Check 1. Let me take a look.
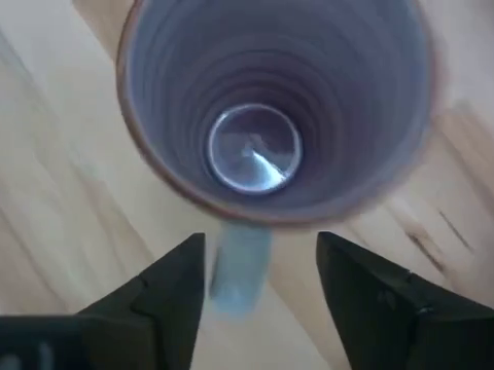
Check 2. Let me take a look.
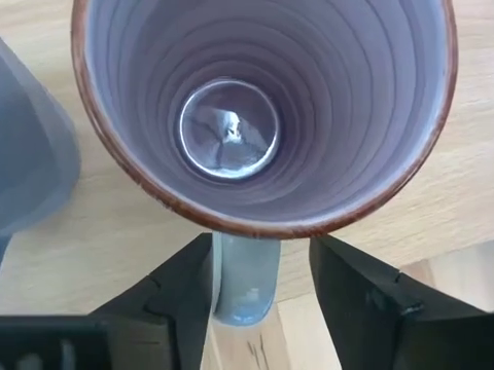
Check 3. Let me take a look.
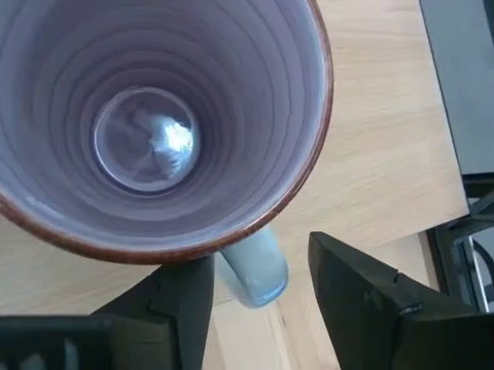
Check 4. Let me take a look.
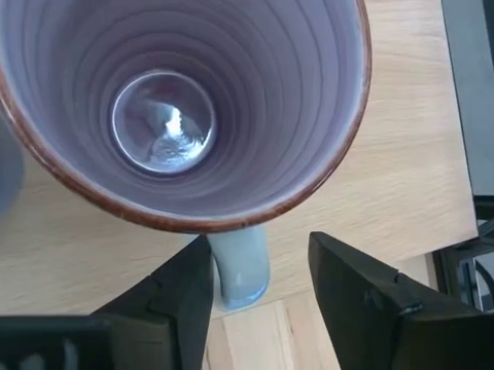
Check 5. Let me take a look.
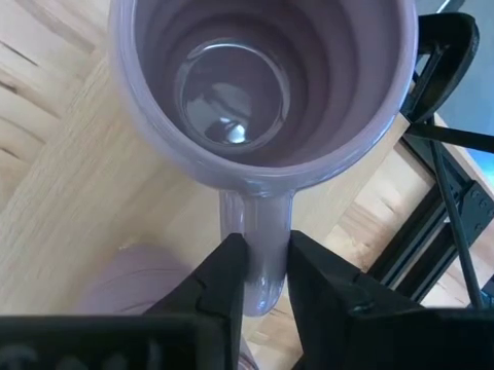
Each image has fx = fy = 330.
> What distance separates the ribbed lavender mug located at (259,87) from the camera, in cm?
15.5 centimeters
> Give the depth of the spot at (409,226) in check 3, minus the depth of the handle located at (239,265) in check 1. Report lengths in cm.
3.8 centimeters
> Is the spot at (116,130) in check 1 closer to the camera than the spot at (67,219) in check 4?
no
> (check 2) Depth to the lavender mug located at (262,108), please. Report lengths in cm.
15.4 centimeters
